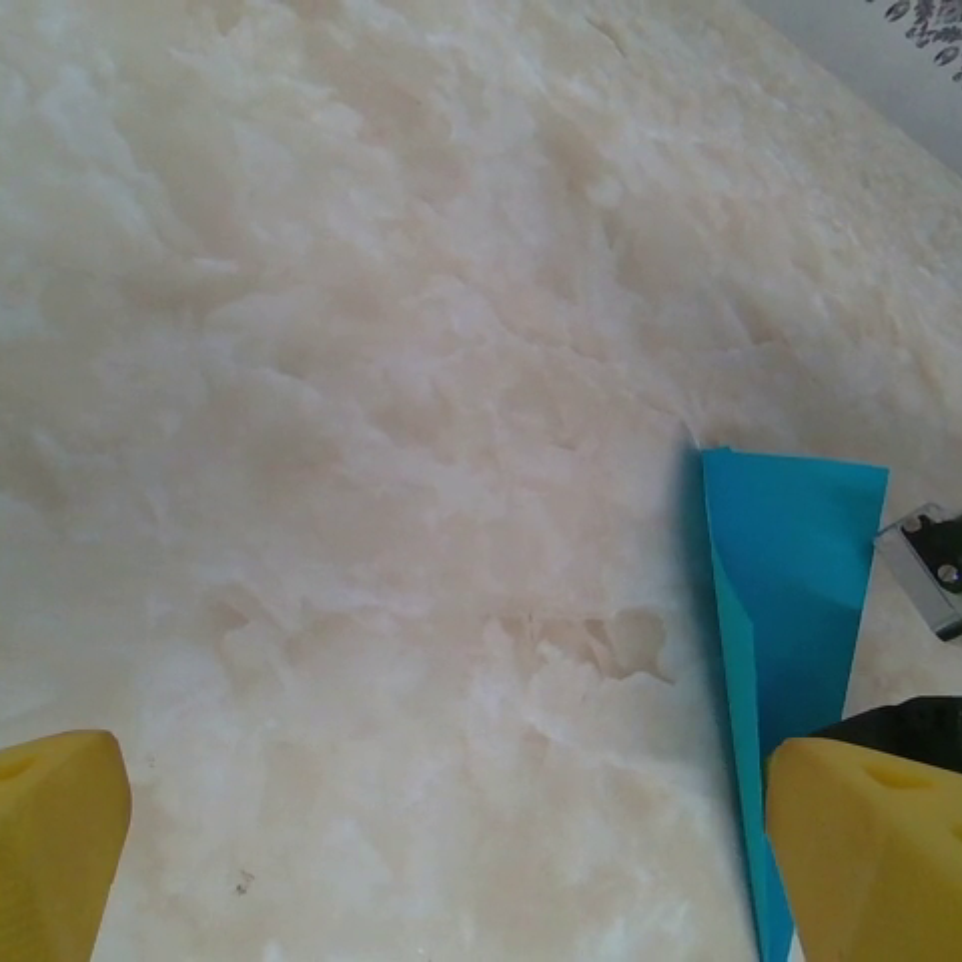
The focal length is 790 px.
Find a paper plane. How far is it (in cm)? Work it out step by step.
Pixel: (784, 582)
Edges: (751, 905), (795, 456)
Span in the image = √((795 − 751)² + (905 − 456)²) = 451 px
Actual span ≈ 17.0 cm
Depth = focal length × actual span ÷ span in the image = 790 × 17.0 ÷ 451 = 29.8 cm
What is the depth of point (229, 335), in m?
0.24
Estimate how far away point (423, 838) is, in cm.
22.4
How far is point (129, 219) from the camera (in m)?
0.23
